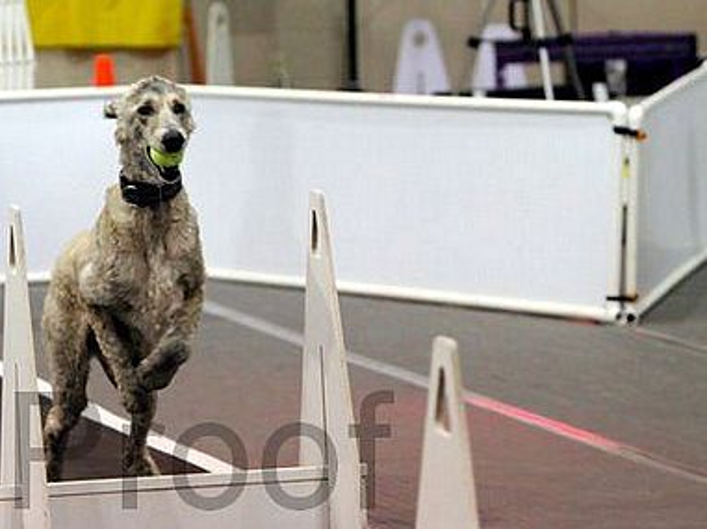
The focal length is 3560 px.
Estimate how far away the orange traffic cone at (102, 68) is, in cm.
1874.1
